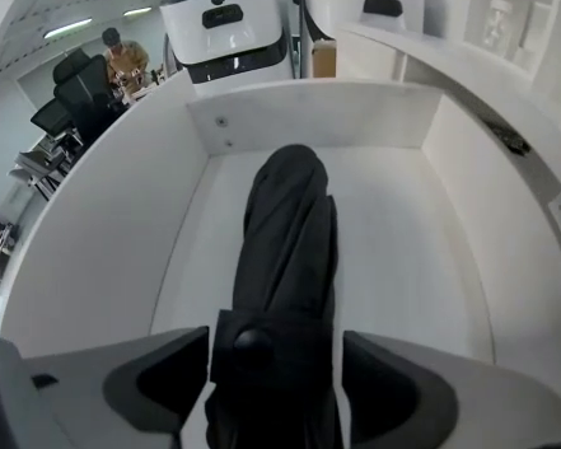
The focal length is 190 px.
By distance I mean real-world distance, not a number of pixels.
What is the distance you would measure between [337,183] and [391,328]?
5.50 inches

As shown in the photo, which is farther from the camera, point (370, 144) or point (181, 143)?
point (370, 144)

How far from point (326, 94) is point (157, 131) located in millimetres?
168

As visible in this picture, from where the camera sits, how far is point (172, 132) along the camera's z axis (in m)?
0.170

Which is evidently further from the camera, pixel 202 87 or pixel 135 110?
pixel 202 87

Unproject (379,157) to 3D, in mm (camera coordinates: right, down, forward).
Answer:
(116, -80, 207)

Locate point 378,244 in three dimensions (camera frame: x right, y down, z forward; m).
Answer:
(0.082, 0.016, 0.150)

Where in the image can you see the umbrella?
[285, 291]

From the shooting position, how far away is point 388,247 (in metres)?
0.148

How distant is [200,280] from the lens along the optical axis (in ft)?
0.496

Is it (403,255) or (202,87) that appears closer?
(403,255)

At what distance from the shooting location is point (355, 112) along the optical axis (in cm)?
18.8

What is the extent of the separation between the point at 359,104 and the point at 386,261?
162 mm

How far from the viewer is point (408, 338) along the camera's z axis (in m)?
0.108

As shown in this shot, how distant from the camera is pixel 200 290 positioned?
0.480ft

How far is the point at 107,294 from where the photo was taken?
0.097m

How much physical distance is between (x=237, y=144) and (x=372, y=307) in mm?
227

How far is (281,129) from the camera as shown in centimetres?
21.2
